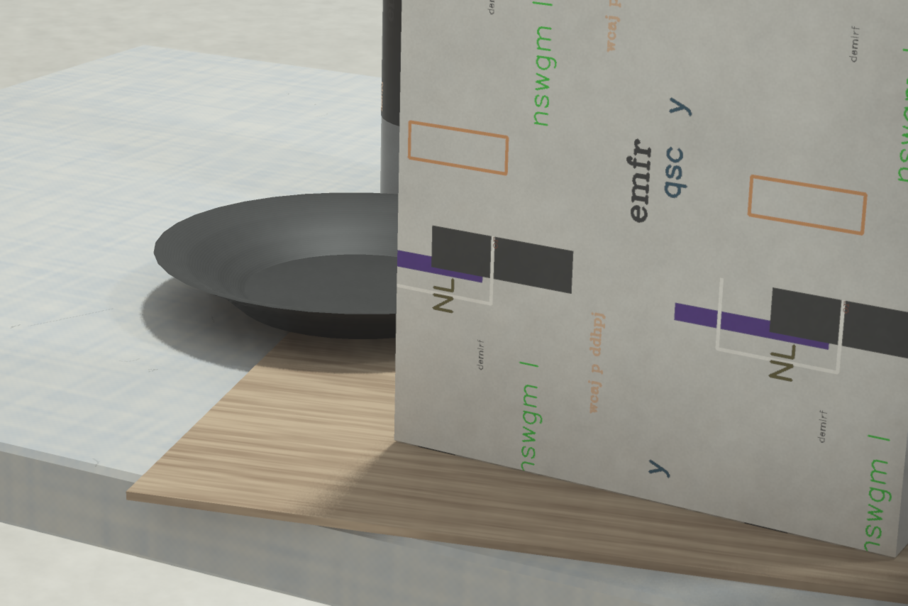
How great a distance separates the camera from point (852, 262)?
598 millimetres

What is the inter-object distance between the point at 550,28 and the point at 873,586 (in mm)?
177

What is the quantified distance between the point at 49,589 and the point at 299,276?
1.513 m

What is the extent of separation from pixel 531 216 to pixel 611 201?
0.026 metres

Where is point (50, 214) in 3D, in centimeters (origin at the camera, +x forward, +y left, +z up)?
(92.2, 16.7, 3.7)

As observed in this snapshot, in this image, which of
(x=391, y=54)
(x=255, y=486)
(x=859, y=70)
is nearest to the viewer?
(x=859, y=70)

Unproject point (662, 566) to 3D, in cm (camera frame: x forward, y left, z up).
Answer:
(61.0, -5.7, -7.2)

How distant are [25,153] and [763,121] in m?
0.499

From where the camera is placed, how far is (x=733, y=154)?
606 mm

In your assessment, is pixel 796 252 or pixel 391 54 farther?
pixel 391 54

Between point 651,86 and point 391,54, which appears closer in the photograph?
point 651,86

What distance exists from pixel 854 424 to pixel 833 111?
87 mm

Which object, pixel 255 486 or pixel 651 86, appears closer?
pixel 651 86

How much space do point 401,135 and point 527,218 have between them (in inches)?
1.82

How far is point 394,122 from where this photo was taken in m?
0.905

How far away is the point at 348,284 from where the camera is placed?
2.698ft

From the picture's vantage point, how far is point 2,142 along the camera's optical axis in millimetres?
1030

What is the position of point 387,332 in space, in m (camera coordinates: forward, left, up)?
(0.773, 0.023, -0.010)

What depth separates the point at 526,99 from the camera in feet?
2.076

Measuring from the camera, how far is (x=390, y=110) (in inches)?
35.69

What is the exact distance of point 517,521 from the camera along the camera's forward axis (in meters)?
0.634

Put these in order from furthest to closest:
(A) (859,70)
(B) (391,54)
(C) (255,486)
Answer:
(B) (391,54)
(C) (255,486)
(A) (859,70)

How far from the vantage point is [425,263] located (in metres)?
0.664
